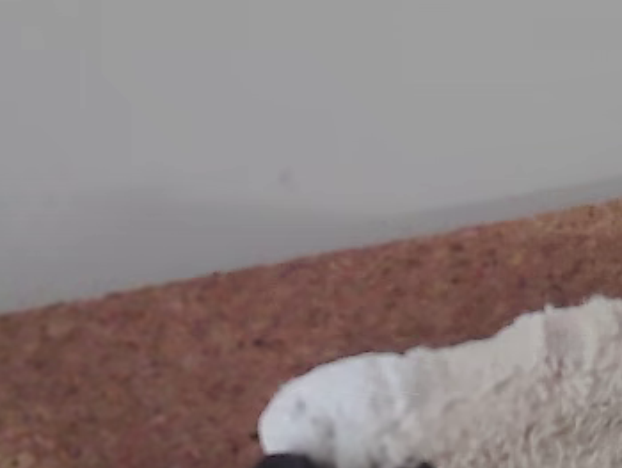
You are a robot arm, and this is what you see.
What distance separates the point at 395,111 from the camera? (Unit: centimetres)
12.4 centimetres, roughly.

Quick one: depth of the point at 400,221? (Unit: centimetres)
12.0 centimetres, roughly.

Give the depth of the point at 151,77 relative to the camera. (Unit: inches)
About 4.8 inches from the camera.

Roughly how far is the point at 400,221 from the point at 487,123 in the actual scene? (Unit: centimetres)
It comes to 1.8 centimetres.

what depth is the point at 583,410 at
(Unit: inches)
Approximately 5.0 inches.

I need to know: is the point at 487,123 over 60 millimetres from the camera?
yes

